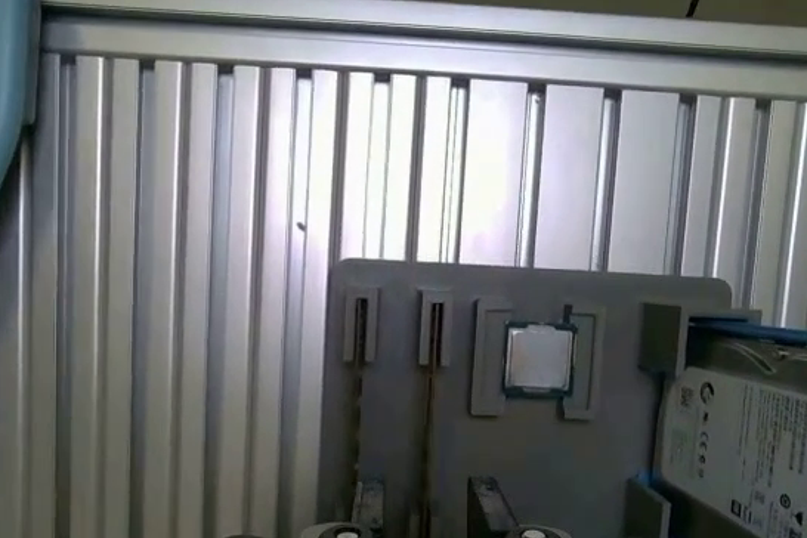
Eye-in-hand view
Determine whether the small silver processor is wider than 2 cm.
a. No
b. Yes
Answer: b
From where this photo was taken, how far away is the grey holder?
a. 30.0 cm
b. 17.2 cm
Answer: a
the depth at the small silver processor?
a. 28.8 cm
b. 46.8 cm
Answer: a
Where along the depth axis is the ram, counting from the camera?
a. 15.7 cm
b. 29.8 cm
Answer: b
